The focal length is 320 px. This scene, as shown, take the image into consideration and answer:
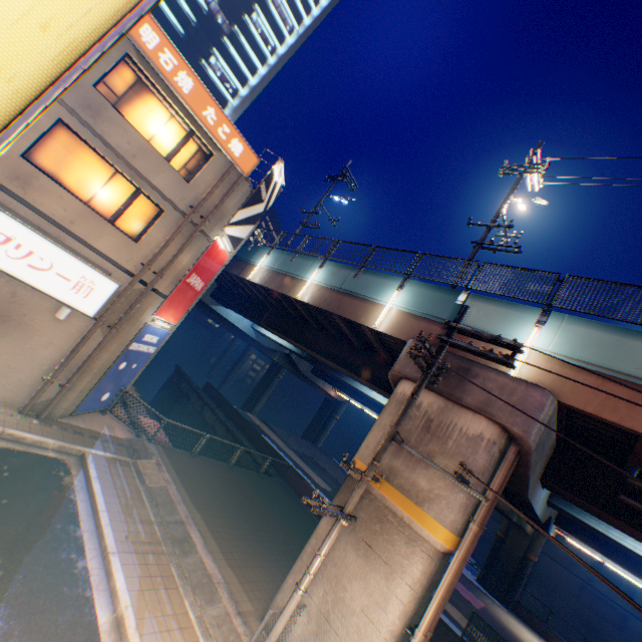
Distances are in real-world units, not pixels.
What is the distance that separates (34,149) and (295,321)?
14126mm

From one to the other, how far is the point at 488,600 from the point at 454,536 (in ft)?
90.2

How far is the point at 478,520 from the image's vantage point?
7.72 meters

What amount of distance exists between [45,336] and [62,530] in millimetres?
6147

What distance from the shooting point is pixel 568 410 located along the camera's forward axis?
9148 mm

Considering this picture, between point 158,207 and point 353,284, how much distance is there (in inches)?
330

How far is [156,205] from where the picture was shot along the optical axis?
39.0 feet

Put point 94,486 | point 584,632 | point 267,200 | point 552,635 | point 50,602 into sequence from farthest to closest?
point 584,632, point 552,635, point 267,200, point 94,486, point 50,602

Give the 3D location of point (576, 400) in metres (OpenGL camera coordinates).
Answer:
(6.48, -2.02, -8.15)

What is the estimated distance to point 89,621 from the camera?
6395mm

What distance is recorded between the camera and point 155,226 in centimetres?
1197

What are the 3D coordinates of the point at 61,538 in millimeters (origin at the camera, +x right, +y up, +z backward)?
(-6197, -5191, -7672)

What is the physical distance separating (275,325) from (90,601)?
1606 centimetres

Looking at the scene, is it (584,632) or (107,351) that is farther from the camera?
(584,632)

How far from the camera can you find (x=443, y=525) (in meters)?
7.64

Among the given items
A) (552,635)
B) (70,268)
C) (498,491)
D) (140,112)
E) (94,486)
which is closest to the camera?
(498,491)

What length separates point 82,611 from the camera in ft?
21.3

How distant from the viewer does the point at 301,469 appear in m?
26.6

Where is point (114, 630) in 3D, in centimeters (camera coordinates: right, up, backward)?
(-418, -628, -652)

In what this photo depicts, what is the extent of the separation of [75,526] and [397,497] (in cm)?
833

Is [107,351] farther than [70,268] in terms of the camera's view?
Yes

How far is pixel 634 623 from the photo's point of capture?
30.5 m

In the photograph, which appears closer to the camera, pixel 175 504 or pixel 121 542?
pixel 121 542
